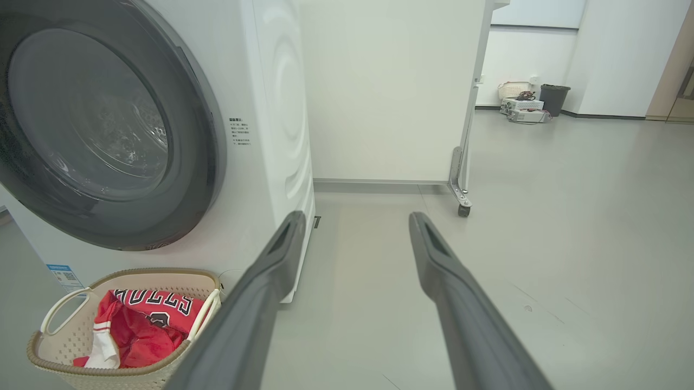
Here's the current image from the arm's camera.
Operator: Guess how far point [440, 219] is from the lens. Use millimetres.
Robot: 946 millimetres
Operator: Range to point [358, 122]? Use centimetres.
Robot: 97.2 centimetres
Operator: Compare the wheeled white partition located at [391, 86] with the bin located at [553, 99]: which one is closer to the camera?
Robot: the wheeled white partition
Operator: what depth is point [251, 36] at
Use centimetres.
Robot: 36.0 centimetres
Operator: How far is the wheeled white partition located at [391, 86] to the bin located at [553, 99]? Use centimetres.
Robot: 229.8 centimetres
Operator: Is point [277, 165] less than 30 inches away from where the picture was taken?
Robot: yes
